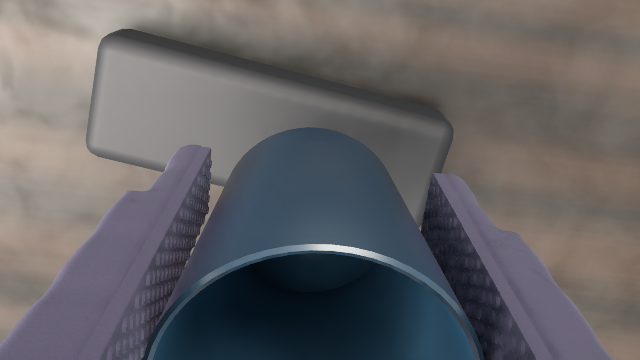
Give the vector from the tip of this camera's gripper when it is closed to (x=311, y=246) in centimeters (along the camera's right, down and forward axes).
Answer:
(-0.1, 0.9, -9.0)

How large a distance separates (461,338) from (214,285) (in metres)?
0.09

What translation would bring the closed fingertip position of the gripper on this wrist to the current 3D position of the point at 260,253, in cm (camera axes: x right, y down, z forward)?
(-1.1, 1.0, -9.0)

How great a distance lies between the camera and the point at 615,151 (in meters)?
0.32

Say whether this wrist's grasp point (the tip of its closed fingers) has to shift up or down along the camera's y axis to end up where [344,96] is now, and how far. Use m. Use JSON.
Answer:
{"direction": "up", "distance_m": 0.043}

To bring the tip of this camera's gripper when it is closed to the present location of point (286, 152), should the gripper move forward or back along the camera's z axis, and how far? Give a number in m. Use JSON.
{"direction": "back", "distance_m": 0.022}

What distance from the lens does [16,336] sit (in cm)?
9.7

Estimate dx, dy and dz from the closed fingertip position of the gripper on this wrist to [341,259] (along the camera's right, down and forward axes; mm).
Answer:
(9, 26, 20)

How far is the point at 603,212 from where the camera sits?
333 mm

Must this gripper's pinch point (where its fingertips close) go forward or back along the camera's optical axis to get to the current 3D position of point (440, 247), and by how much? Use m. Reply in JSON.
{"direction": "back", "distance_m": 0.025}

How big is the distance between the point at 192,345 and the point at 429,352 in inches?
2.57

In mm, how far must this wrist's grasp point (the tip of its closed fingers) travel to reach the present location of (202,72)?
96

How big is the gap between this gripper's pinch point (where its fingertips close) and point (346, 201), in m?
0.06

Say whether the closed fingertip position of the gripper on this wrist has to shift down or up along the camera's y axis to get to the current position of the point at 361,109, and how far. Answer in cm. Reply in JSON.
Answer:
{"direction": "up", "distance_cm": 3.7}

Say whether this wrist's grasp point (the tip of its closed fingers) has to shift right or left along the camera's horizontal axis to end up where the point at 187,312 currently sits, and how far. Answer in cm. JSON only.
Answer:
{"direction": "left", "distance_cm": 3.6}

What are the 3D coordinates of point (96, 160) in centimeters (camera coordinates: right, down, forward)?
(-11.9, -1.0, 31.9)

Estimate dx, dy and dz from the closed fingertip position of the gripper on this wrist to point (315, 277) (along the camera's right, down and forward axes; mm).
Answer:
(-1, 33, 22)

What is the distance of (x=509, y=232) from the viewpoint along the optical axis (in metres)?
0.16

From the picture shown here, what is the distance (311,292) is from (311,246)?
118mm

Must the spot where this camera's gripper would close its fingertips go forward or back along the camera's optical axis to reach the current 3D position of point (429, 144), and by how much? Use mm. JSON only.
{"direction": "forward", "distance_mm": 73}
